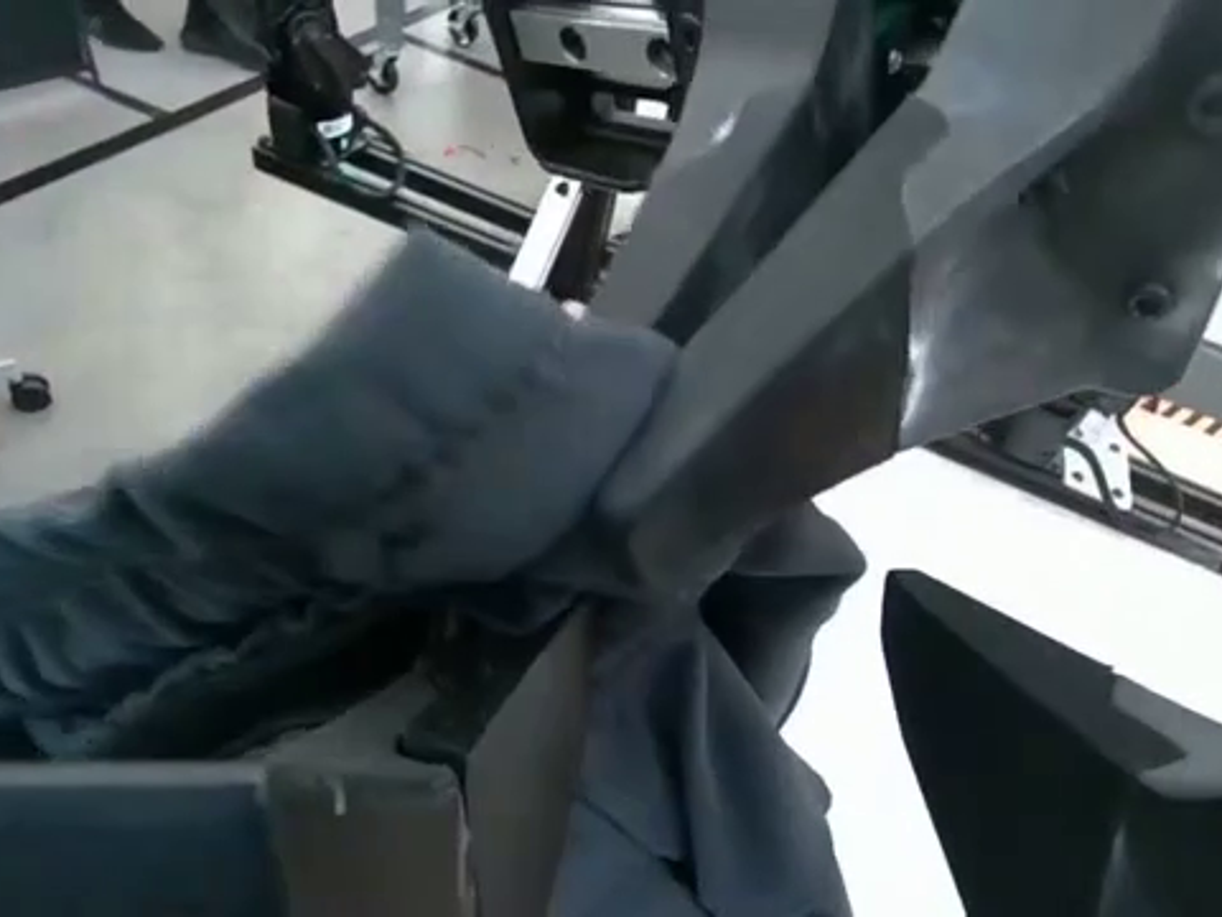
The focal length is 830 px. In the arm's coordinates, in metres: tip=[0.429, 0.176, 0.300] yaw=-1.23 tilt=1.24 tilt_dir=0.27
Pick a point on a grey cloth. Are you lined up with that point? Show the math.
Grey cloth: at (411, 469)
Spot straight below the gripper: (746, 604)
Error right in the image ≈ -0.039 m
Error up in the image ≈ -0.020 m, ignoring height (the point only appears above the landing spot because of the viewpoint)
Image right, in the arm's axes = (cos(yaw), sin(yaw)) = (cos(-1.23), sin(-1.23)) = (0.334, -0.942)
Image up, in the arm's axes = (-sin(yaw), cos(yaw)) = (0.942, 0.334)
Move = error right × image right + error up × image up = -0.039 × (0.334, -0.942) + (-0.020) × (0.942, 0.334) = (-0.032, 0.030) m
Target = tip + move = (0.429, 0.176) + (-0.032, 0.030) = (0.397, 0.206) m
Distance to move = √((-0.032)² + 0.030²) = 0.044 m
Lined up (within 0.02 m)? 0.044 ≥ 0.02, so no
